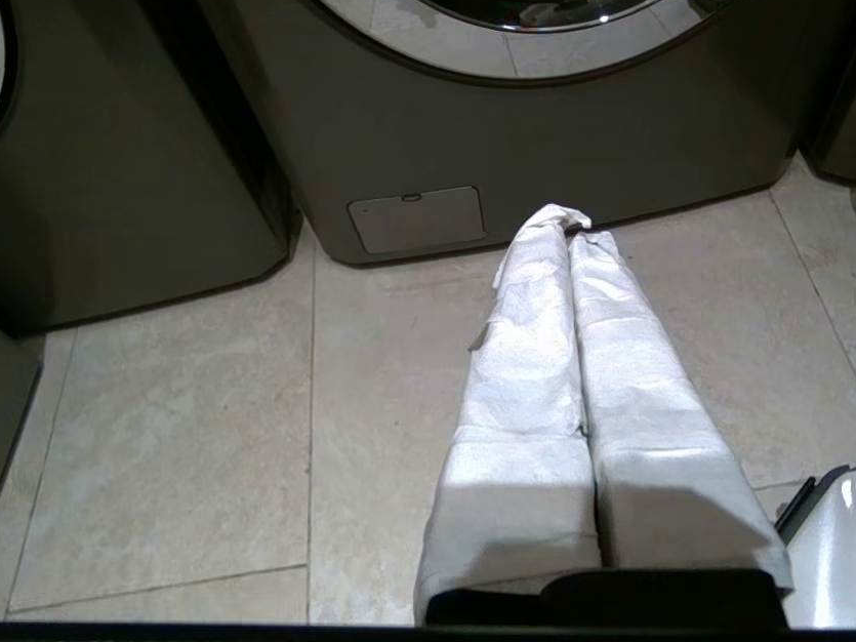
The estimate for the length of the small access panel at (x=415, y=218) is 160 millimeters.
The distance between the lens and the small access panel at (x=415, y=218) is 850 millimeters.
